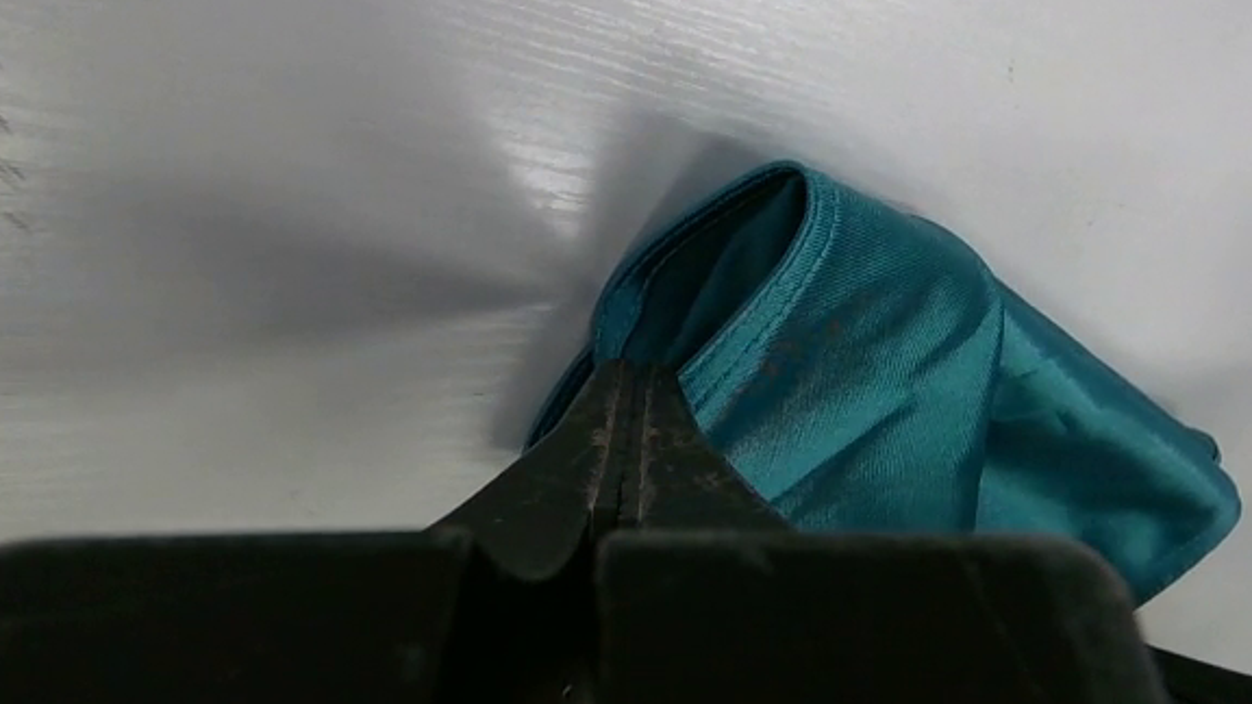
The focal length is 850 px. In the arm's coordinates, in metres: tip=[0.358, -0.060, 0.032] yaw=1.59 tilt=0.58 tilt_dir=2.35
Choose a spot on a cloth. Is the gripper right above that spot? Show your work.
Cloth: at (855, 359)
Where the gripper would land: (600, 327)
Gap right in the picture: about 0.047 m
Gap up in the picture: about -0.009 m
Picture right, in the arm's axes = (cos(yaw), sin(yaw)) = (cos(1.59), sin(1.59)) = (-0.019, 1.000)
Picture up, in the arm's axes = (-sin(yaw), cos(yaw)) = (-1.000, -0.019)
Move = gap right * picture right + gap up * picture up = 0.047 * (-0.019, 1.000) + (-0.009) * (-1.000, -0.019) = (0.008, 0.047) m
Target = tip + move = (0.358, -0.060) + (0.008, 0.047) = (0.366, -0.013) m
Length of the move = sqrt(0.008^2 + 0.047^2) = 0.048 m
Lined up (within 0.02 m)? 0.048 >= 0.02, so no
